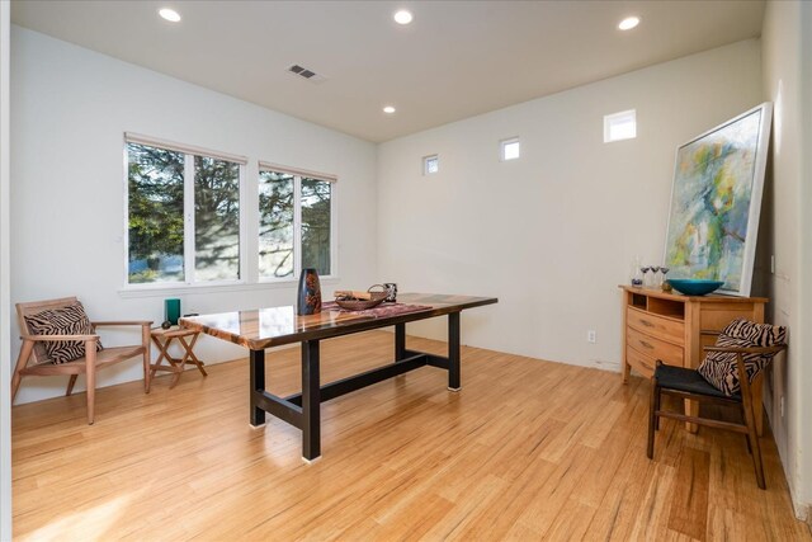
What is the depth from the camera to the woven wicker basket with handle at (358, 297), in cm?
283.4
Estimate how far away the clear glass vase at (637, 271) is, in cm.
360.9
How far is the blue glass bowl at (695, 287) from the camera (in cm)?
260.2
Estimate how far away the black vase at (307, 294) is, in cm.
251.8
